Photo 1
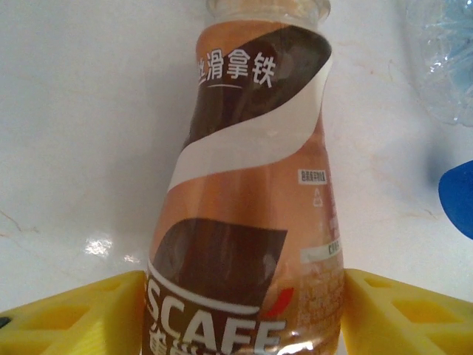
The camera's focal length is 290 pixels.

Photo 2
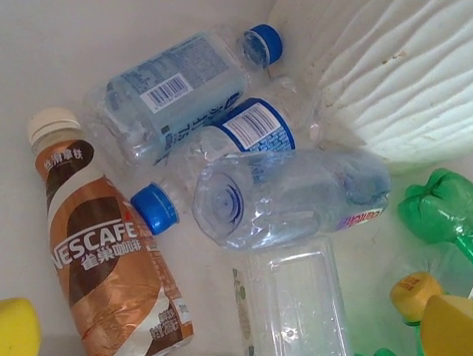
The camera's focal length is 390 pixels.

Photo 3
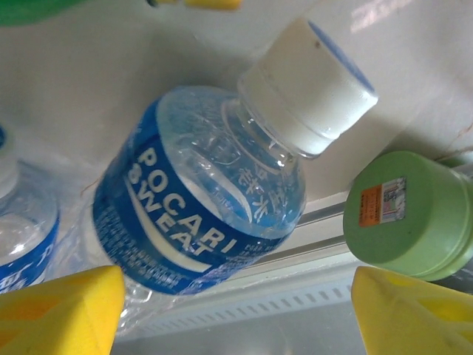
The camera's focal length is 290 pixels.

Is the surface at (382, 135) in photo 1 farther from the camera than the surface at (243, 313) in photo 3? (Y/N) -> N
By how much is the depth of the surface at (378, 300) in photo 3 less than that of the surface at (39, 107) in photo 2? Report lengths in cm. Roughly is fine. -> 19 cm
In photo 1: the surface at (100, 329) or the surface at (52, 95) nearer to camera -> The surface at (100, 329)
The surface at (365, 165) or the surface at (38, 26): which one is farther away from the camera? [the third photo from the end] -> The surface at (365, 165)
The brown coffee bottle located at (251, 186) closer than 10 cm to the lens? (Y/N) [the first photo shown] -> Y
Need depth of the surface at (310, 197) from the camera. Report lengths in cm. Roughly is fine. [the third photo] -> Roughly 15 cm
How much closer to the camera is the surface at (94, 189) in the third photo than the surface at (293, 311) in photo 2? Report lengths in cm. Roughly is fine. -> 7 cm
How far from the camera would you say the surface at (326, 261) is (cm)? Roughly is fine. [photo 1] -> Roughly 7 cm
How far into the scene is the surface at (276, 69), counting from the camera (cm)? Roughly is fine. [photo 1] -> Roughly 7 cm
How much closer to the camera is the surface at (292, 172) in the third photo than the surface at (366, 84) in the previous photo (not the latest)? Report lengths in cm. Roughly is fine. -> 16 cm
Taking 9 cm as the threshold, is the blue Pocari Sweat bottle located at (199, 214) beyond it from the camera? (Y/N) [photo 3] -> N
